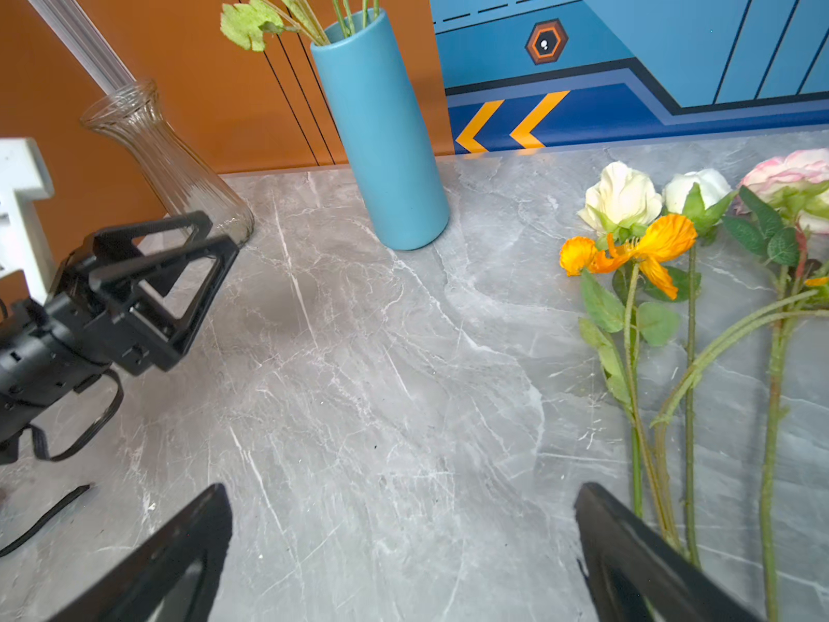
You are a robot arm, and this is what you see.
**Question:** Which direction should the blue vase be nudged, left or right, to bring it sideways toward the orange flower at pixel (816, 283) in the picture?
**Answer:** right

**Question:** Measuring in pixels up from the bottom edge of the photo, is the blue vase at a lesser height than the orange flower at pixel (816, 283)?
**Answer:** no

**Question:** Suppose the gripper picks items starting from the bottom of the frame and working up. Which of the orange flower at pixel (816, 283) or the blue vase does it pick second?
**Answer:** the blue vase

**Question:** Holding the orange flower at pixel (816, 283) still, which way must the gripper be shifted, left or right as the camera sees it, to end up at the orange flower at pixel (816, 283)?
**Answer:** right

